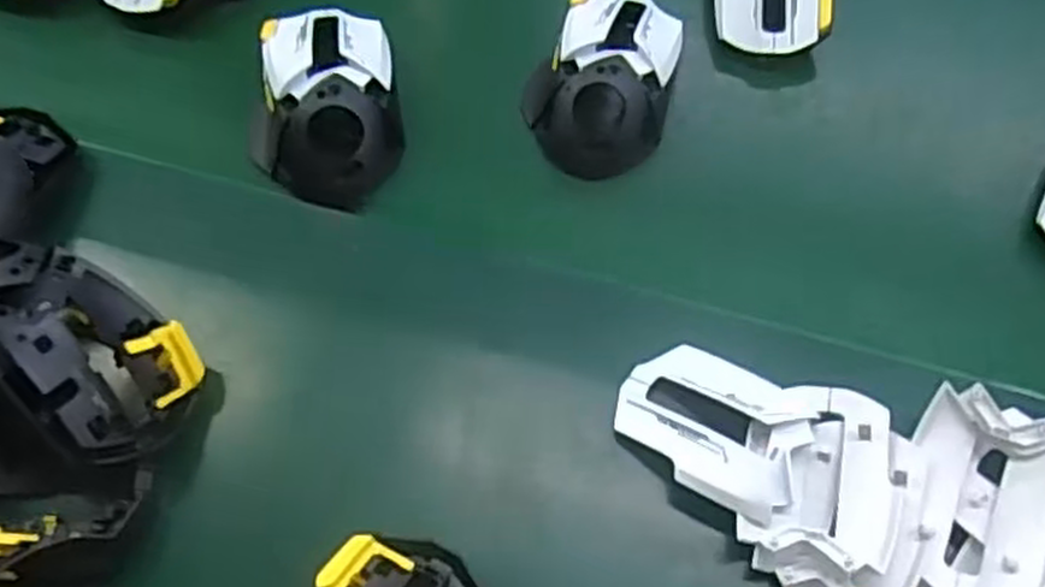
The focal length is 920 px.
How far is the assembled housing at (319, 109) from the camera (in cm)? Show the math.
Edge pixels: (328, 7), (329, 208)
Actual size ≈ 10.2 cm
Apparent size = √((329 - 328)² + (208 - 7)²) = 201 px
Distance = focal length × actual size / apparent size = 920 × 10.2 / 201 = 46.7 cm
